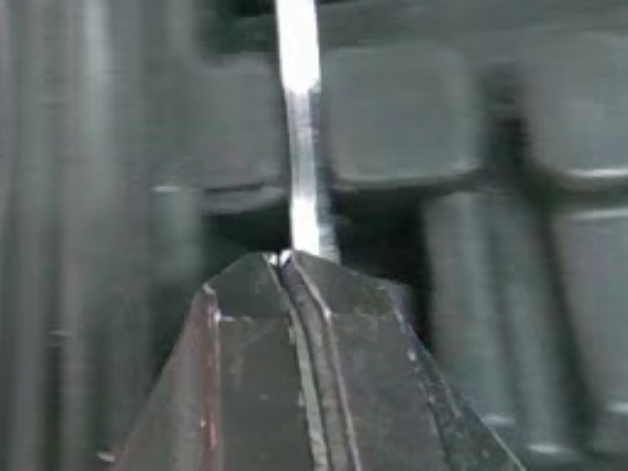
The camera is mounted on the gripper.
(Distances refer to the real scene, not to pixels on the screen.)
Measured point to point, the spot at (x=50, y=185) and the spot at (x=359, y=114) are 3.6 cm apart.
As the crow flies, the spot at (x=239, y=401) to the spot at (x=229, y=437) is 0.5 cm.
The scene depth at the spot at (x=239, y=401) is 7.2 cm.
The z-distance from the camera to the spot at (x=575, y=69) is 11.3 cm.
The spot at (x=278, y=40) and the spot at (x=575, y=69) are 3.5 cm apart.
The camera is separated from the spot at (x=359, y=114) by 11.2 cm.
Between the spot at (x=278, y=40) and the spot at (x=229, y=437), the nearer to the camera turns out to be the spot at (x=229, y=437).
